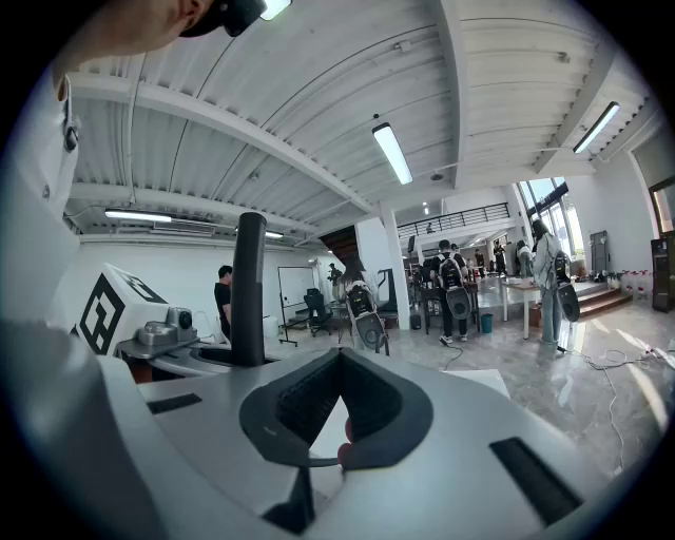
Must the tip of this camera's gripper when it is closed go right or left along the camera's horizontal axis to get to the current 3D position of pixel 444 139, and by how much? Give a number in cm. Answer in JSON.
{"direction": "right", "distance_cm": 138.2}

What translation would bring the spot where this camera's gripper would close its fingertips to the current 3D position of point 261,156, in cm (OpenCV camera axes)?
(-99.6, -151.5, 150.3)

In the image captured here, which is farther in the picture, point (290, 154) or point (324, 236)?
point (324, 236)

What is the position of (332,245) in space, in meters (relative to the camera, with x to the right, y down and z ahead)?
(-0.266, -0.890, 5.010)

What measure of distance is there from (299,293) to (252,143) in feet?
10.013

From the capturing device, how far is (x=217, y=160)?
144.3cm

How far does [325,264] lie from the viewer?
17.481ft

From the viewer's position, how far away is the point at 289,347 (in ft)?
9.831

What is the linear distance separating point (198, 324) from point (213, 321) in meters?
0.549

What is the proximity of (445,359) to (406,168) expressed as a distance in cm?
255.5

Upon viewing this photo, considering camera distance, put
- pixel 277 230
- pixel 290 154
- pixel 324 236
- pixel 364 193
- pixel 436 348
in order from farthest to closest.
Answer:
pixel 324 236, pixel 277 230, pixel 364 193, pixel 436 348, pixel 290 154

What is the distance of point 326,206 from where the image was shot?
3316 millimetres

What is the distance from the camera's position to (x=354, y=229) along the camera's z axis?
4.307 meters

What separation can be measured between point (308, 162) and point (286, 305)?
8.859ft

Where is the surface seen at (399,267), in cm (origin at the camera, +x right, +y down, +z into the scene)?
(121.7, -12.2, 322.6)

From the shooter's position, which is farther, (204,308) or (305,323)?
(305,323)

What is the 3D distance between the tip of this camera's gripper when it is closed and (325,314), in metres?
3.630

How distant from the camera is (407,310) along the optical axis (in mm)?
3156

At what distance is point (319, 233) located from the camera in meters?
4.332

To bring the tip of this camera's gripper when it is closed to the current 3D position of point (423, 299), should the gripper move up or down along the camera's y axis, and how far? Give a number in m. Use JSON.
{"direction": "down", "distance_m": 0.417}

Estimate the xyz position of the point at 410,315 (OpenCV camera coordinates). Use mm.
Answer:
(1474, 905, 3159)

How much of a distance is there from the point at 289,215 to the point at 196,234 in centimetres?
208.9

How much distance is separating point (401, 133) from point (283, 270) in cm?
322.3

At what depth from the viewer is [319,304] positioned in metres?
3.552

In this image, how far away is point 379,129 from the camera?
3.824 ft

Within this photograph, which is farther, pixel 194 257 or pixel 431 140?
pixel 194 257

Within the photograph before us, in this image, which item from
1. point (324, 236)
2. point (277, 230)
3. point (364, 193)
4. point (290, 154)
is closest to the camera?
point (290, 154)
